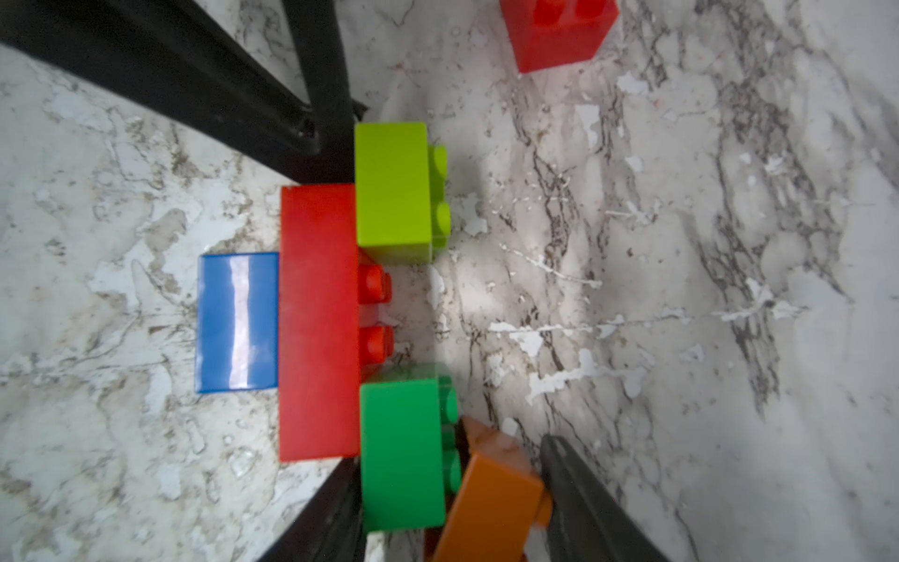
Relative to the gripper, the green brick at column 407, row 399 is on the left.
